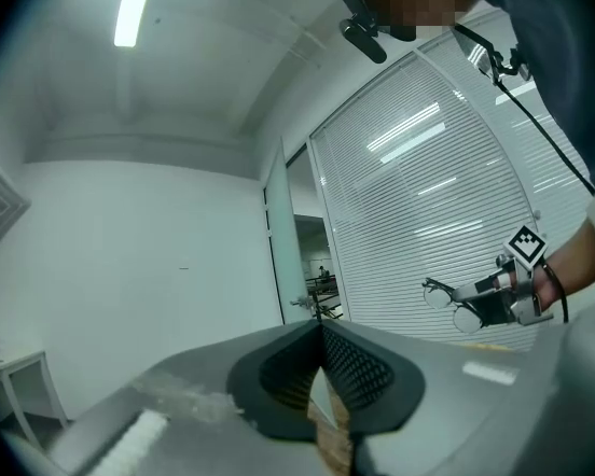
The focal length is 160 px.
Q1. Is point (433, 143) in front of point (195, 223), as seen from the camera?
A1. yes

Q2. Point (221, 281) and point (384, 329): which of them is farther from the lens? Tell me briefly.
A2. Farther: point (221, 281)

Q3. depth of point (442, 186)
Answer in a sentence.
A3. I'd say 0.59 meters.

